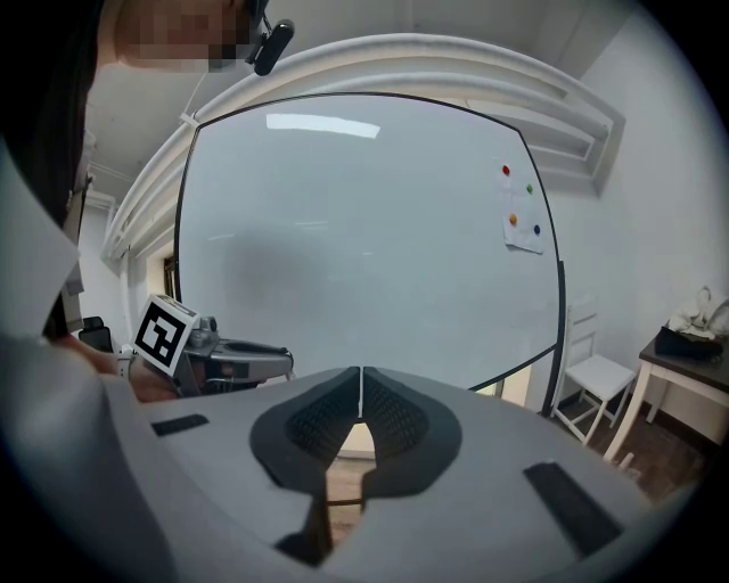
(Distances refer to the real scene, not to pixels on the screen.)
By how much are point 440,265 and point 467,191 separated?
0.229 m

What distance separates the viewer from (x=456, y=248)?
15.02 inches

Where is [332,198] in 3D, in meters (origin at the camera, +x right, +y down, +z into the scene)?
(-0.072, -0.191, 0.348)

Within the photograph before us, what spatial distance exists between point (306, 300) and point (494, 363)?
1.746 feet

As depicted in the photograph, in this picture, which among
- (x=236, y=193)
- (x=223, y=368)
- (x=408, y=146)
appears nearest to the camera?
(x=223, y=368)

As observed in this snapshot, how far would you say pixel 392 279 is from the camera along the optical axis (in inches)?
14.33

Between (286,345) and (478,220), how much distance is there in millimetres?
560

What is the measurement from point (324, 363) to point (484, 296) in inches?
16.71

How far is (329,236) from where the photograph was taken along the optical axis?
0.348 meters

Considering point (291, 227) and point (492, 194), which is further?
point (492, 194)

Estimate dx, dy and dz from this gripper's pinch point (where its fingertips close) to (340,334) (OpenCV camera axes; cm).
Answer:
(-4.6, 4.8, 24.6)

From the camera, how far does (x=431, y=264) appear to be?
0.374 meters

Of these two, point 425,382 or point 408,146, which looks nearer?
point 425,382

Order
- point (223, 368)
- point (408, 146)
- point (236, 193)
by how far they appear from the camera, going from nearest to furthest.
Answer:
point (223, 368)
point (236, 193)
point (408, 146)

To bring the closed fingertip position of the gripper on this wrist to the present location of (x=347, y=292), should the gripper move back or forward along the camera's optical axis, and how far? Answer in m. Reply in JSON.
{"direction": "forward", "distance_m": 0.247}

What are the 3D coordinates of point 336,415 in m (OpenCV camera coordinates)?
(-0.016, 0.070, 0.080)

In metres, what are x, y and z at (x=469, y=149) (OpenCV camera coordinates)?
(0.315, -0.412, 0.389)

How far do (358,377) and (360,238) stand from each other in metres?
0.301

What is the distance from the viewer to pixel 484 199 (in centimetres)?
39.2

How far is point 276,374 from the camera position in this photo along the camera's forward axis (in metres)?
0.191

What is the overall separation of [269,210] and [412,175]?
34.4 centimetres

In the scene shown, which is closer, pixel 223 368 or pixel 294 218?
pixel 223 368

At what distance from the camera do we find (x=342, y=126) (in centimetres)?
34.7

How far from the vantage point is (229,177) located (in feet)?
1.037

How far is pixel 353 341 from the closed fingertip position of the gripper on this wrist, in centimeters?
25.8

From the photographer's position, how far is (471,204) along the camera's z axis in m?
0.387

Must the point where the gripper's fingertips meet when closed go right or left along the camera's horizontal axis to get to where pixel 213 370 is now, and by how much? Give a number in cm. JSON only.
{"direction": "left", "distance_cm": 17.0}
